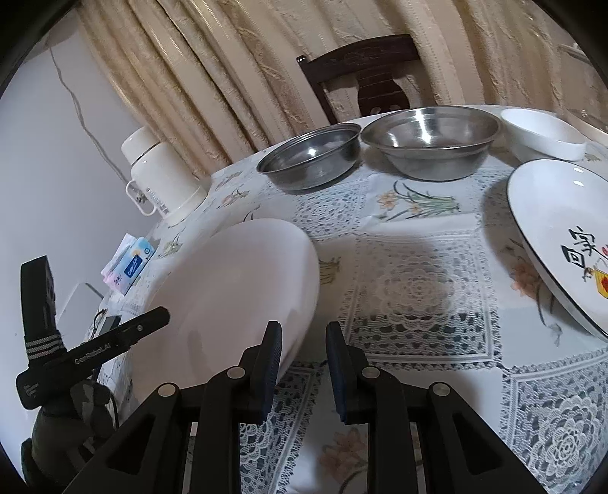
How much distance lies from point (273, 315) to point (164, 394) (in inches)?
4.32

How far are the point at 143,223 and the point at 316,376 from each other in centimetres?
116.7

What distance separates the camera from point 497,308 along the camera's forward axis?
102mm

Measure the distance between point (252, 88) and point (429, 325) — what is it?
801 millimetres

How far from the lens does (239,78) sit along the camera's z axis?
0.562m

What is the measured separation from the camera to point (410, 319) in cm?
12.7

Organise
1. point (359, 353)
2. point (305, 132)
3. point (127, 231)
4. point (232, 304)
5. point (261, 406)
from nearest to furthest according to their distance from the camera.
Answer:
point (261, 406), point (359, 353), point (232, 304), point (305, 132), point (127, 231)

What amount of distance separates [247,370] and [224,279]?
0.158m

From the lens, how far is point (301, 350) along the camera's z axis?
14.5cm

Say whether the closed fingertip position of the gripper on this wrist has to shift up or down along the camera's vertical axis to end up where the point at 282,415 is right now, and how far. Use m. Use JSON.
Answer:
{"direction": "down", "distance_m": 0.052}

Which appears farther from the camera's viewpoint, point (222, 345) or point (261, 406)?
point (222, 345)

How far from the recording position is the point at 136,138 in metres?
0.356

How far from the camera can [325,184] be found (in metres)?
0.283

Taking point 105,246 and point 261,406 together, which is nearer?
point 261,406

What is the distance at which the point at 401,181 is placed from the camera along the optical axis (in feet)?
0.731

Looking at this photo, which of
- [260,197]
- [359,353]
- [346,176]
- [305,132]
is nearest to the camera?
[359,353]

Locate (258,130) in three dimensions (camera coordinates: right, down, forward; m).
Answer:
(-0.170, -0.491, 0.725)

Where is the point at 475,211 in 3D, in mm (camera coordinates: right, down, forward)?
(143, -48, 155)

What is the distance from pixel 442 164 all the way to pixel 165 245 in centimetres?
48.7

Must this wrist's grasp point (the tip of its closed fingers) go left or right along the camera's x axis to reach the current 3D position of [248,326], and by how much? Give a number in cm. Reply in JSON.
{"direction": "left", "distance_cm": 4.5}

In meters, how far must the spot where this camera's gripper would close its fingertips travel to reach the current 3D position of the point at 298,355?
0.026

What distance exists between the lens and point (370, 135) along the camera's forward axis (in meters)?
0.234

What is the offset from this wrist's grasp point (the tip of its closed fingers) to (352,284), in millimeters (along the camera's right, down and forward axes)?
(32, -25, 34)

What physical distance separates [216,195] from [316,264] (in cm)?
41.8

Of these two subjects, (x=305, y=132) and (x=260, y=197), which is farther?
(x=305, y=132)

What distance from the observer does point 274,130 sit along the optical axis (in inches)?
27.49

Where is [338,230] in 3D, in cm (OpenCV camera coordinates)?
(3.0, -3.4, 21.0)
